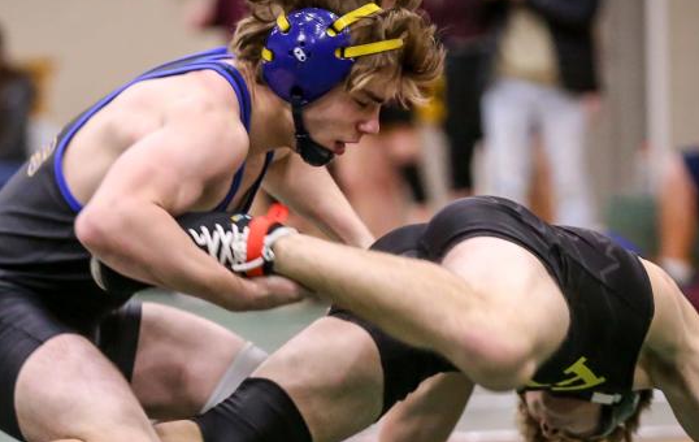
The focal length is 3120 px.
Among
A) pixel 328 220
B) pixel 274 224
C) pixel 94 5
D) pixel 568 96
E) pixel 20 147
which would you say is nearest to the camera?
pixel 274 224

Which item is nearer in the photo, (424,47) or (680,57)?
(424,47)

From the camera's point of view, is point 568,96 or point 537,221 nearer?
point 537,221

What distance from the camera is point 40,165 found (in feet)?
18.1

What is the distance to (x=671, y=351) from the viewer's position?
206 inches

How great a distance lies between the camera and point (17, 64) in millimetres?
19550

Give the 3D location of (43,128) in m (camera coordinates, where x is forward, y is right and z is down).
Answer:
(18.69, -1.83, -0.56)

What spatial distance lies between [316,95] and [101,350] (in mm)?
706

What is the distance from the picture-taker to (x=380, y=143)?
48.5 ft

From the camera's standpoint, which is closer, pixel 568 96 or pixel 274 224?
pixel 274 224

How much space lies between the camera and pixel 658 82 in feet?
78.2

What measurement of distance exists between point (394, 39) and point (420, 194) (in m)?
9.97

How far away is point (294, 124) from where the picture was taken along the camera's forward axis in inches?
213

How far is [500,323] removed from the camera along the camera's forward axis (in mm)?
4693

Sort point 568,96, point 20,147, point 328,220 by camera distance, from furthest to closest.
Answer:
1. point 20,147
2. point 568,96
3. point 328,220

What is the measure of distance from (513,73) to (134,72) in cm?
827

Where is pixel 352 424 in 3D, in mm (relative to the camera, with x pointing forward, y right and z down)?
(5168, 5, 337)

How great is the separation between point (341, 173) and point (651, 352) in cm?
961

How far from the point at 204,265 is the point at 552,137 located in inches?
379

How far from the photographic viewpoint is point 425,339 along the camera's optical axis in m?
4.70

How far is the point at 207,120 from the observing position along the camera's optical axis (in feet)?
16.5

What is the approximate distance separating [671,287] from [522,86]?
29.4 ft

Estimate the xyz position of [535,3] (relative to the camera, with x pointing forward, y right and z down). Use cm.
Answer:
(1395, 83, -97)
